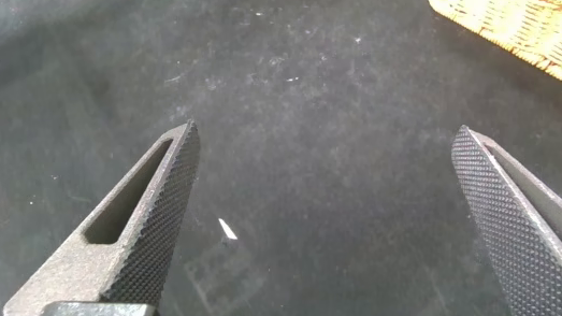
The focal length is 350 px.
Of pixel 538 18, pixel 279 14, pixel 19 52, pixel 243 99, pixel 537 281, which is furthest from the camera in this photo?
pixel 19 52

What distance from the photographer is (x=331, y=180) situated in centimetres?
27.4

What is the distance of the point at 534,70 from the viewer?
0.886ft

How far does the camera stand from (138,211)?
93 millimetres

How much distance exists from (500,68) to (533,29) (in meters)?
0.04

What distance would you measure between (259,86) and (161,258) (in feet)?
0.82

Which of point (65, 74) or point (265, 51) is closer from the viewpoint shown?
point (265, 51)

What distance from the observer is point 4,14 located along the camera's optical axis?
1.575 feet

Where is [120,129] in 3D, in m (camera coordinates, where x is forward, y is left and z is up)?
(0.346, 0.155, 0.028)

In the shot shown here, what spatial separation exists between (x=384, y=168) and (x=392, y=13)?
0.538 feet

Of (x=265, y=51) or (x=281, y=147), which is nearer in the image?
(x=281, y=147)

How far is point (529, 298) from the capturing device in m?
0.08

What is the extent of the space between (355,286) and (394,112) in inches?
5.57

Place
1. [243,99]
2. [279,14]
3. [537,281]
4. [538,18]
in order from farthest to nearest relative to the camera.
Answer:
[279,14], [243,99], [538,18], [537,281]

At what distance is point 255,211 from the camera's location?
0.28m

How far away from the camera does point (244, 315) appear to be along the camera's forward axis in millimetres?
247

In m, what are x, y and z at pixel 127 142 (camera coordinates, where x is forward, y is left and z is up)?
(0.337, 0.145, 0.015)

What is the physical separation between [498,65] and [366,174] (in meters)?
0.15

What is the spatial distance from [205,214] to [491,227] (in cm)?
22.4

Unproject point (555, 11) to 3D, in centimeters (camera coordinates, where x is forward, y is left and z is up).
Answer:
(23.0, -19.1, 10.2)

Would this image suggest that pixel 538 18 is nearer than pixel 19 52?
Yes

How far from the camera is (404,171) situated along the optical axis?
262 millimetres

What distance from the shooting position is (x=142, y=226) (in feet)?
0.29
